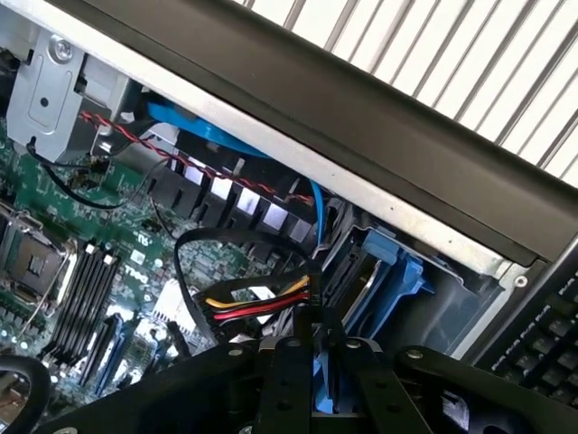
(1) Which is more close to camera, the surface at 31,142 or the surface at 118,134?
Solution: The surface at 118,134, by the look of it.
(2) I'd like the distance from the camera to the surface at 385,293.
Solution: I'd say 21.4 centimetres.
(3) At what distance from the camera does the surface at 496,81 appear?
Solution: About 28.7 centimetres.
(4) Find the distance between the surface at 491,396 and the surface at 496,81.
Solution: Roughly 28.4 centimetres.
